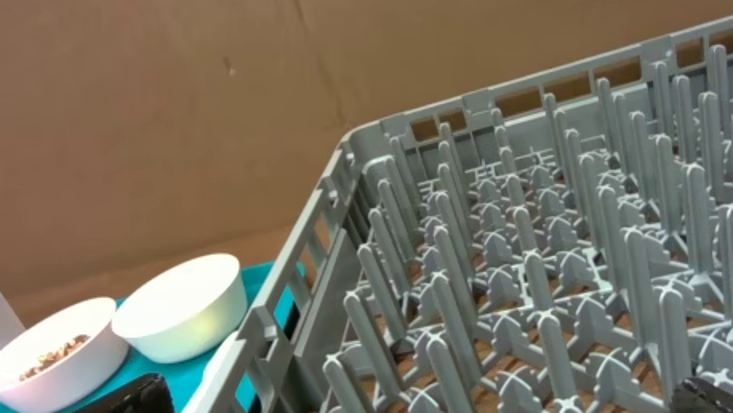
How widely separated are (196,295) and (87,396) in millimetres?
127

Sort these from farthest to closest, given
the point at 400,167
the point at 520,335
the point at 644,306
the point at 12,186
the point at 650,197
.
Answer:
1. the point at 12,186
2. the point at 400,167
3. the point at 650,197
4. the point at 520,335
5. the point at 644,306

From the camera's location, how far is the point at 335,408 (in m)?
0.32

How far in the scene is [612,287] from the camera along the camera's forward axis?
336 millimetres

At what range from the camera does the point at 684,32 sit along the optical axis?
48.6 cm

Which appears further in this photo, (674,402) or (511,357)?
(511,357)

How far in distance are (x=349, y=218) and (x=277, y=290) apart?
16.8cm

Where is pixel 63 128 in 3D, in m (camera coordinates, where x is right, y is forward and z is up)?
(-0.371, 0.679, 0.095)

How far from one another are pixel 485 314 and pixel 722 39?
38.1 centimetres

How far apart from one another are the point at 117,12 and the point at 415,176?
0.37 metres

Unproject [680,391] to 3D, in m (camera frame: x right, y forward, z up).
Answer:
(0.056, 0.086, -0.033)

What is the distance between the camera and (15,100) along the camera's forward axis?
0.67 metres

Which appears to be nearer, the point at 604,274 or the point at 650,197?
the point at 604,274

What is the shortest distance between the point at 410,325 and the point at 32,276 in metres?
0.67

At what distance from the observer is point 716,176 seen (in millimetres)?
393

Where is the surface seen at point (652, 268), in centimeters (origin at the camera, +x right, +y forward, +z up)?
(19.4, 33.4, -4.2)

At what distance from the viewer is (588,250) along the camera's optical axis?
38.2 cm

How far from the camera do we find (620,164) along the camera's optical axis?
0.49 m

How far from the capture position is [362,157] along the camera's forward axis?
23.05 inches

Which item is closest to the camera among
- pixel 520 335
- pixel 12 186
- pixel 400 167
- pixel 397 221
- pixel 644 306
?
pixel 644 306

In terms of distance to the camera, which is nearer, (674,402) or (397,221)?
(674,402)

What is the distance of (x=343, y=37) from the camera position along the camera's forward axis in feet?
1.87

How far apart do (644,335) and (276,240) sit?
0.47 metres
